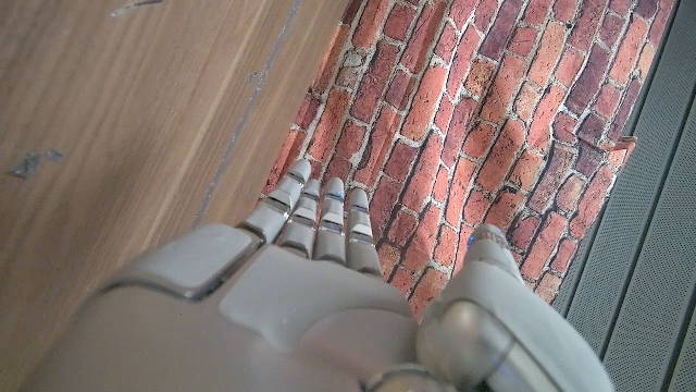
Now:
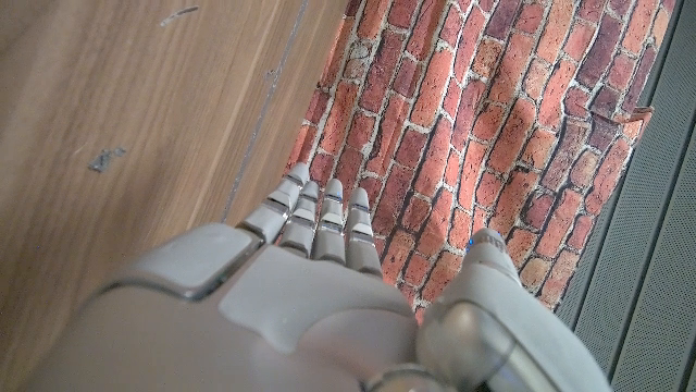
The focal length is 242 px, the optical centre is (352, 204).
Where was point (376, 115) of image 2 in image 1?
[367, 126]
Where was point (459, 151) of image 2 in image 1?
[448, 167]
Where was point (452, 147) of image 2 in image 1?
[442, 163]
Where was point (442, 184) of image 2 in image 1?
[430, 199]
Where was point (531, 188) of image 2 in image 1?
[518, 209]
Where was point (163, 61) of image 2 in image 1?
[115, 56]
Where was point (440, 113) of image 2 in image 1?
[432, 128]
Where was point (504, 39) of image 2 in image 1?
[497, 60]
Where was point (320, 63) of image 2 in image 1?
[312, 68]
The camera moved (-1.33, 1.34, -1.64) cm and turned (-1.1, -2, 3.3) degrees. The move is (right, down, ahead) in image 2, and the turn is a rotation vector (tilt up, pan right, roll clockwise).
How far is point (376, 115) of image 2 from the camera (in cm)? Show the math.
In image 1: (367, 126)
Lens distortion: small, but non-square pixels can throw off triangulation
Depth by eye ≈ 62.0 cm
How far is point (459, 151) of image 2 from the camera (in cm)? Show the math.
In image 1: (448, 167)
Lens distortion: small
Without the rotation = (448, 167) rotated by (1.1, 2, -3.3) degrees = (456, 156)
Disparity in y = 156 - 151 = 5 px, too small to triangulate
Depth by eye ≈ 65.4 cm
